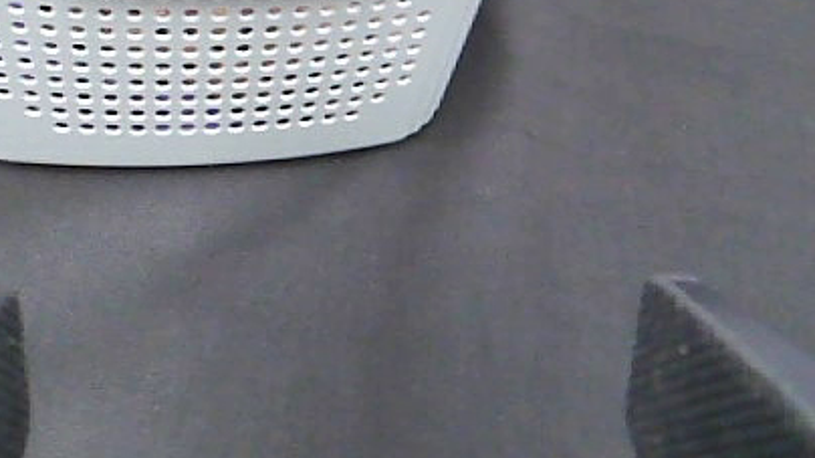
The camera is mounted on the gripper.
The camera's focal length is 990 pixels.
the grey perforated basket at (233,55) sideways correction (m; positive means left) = 0.033
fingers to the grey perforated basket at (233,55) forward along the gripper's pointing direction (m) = 0.262
